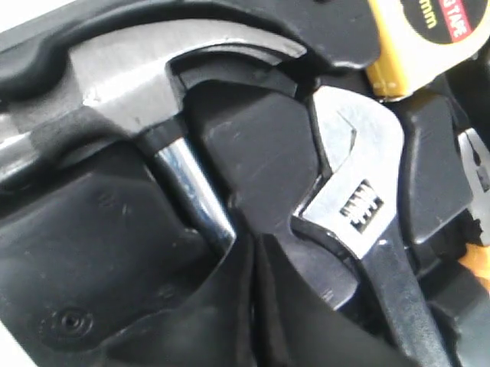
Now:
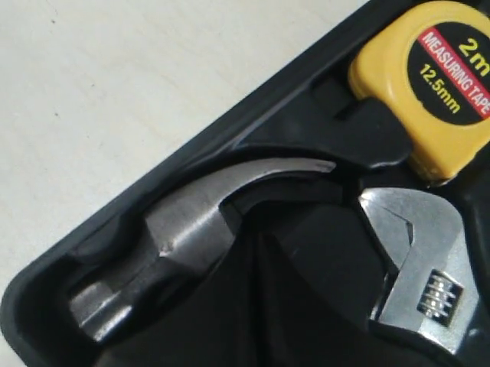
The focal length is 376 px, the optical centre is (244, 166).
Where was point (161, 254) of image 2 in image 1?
[85, 102]
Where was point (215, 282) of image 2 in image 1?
on the gripper
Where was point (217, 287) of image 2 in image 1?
on the gripper
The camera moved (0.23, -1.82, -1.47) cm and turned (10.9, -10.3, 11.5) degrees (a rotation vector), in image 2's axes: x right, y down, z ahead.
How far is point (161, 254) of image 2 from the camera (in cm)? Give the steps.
In image 1: (85, 102)
Lens distortion: small
With the camera's turn undone = (85, 102) rotated by (-10.9, 10.3, -11.5) degrees = (158, 200)
Shift in y = 200 - 254 = -54 px
Pixels from centre = 200 - 166 = 34 px
Depth = (focal length * move down - pixels from centre * move ahead) / shift = (376 * (-1.82) - 34 * (-1.47)) / (-54) = (-684.32 - (-49.98)) / (-54) = -634.34 / (-54) = 11.7 cm
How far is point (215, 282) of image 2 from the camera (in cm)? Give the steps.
In image 1: it moves with the camera, so can't triangulate
Depth by eye ≈ 8.5 cm
